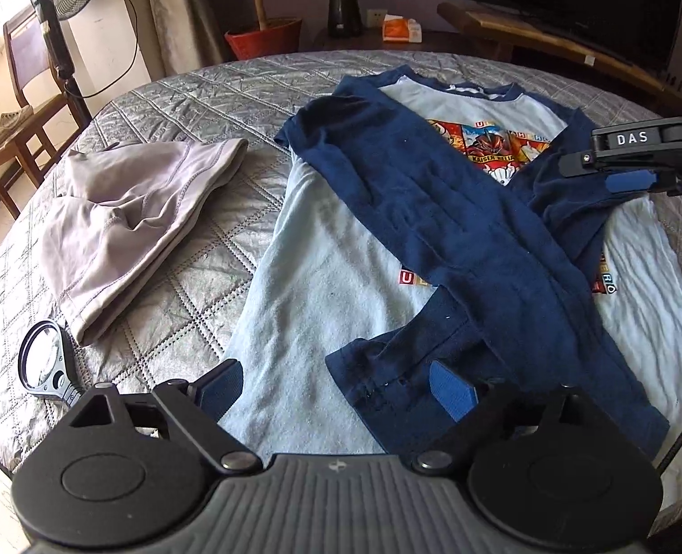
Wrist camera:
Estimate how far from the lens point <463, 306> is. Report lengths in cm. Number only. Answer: 16.1
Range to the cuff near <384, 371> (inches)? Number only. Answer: 5.9
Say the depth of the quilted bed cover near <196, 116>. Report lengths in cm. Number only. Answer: 33.5
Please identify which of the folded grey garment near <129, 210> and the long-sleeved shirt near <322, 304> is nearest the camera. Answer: long-sleeved shirt
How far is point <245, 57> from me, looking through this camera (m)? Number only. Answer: 0.749
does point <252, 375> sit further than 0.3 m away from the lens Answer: no
